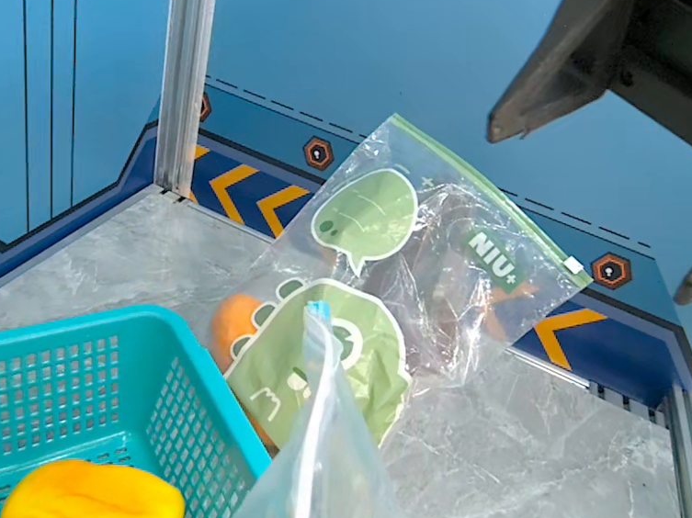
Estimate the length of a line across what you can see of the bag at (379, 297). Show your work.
True size ≈ 21.4 cm
Edge pixels: (306, 205), (449, 386)
Size in pixels = √((449 − 306)² + (386 − 205)²) = 231 px
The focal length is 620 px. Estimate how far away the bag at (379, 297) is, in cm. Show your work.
Distance = focal length × true size / size in pixels = 620 × 21.4 / 231 = 57.4 cm
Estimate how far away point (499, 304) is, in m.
0.552
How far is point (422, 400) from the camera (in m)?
0.648
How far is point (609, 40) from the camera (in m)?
0.245
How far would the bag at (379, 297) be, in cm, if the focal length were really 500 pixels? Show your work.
Distance = focal length × true size / size in pixels = 500 × 21.4 / 231 = 46.3 cm
